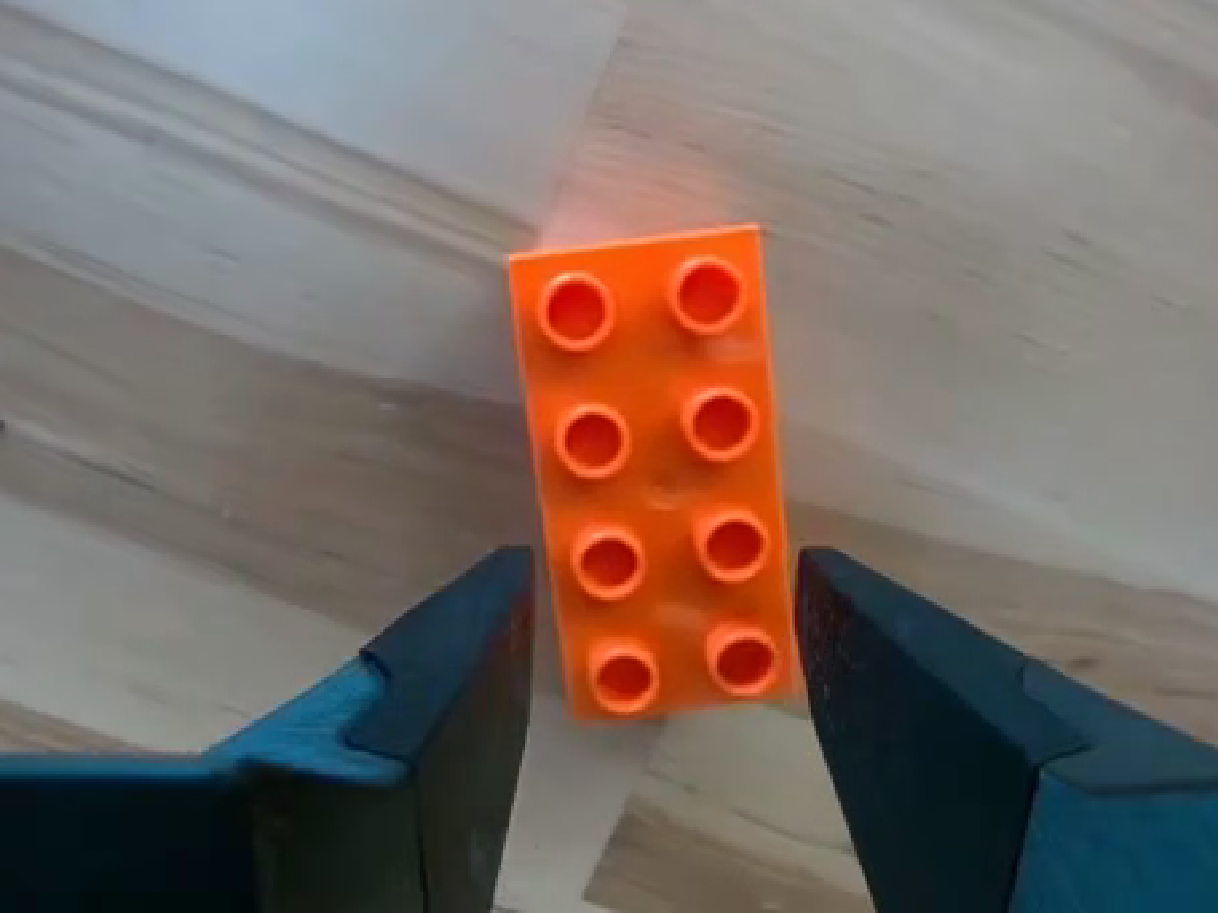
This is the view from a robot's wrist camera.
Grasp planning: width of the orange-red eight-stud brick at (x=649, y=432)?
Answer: Best guess: 0.031 m.
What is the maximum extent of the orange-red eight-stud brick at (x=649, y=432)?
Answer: Estimated 0.060 m.
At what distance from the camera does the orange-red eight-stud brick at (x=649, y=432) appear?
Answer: Estimated at 0.107 m.
